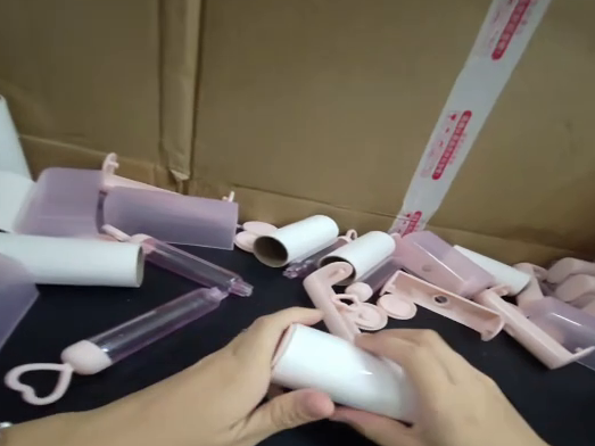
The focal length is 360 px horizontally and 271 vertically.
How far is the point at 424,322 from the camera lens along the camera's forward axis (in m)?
0.34

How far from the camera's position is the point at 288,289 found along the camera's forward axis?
41.0cm

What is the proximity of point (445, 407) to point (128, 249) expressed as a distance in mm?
264

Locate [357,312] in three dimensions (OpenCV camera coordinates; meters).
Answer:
(0.057, 0.109, 0.319)

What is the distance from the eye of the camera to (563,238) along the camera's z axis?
0.49m

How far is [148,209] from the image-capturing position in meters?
0.42

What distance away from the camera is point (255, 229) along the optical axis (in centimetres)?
44.7

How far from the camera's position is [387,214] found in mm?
480

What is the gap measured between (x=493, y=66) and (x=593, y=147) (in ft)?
0.58

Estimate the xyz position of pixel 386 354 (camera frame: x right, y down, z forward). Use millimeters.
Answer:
(50, 96, 182)

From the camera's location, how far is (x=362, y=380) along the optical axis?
183mm

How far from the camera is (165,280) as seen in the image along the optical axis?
12.32 inches

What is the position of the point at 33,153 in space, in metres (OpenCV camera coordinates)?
(-0.278, -0.089, 0.452)

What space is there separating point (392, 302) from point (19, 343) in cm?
30.2

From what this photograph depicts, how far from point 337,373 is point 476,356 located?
20.4 cm

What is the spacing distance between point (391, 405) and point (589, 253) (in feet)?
1.75

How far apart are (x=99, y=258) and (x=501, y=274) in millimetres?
439

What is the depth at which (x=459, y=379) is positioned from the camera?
0.555ft
